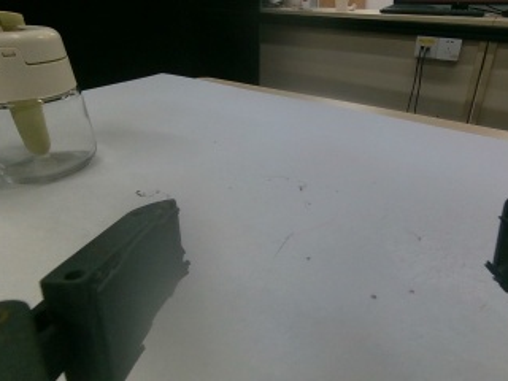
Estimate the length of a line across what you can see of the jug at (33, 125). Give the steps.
Real size: about 12.2 cm
Edge pixels: (33, 26), (33, 181)
Size in pixels = 181 - 26 = 155 px
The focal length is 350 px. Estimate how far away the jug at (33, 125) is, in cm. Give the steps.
Depth = focal length * real size / size in pixels = 350 * 12.2 / 155 = 27.5 cm
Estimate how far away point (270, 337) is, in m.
0.164
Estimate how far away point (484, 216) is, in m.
0.254
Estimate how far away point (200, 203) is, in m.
0.266
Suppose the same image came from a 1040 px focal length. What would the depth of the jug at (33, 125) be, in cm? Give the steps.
Depth = focal length * real size / size in pixels = 1040 * 12.2 / 155 = 81.9 cm
